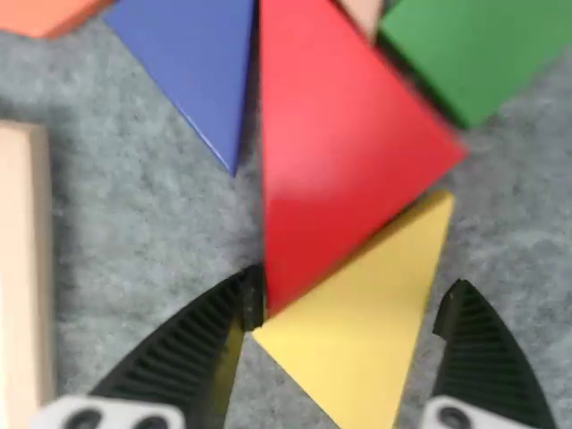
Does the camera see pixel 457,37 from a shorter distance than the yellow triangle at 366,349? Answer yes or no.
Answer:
yes
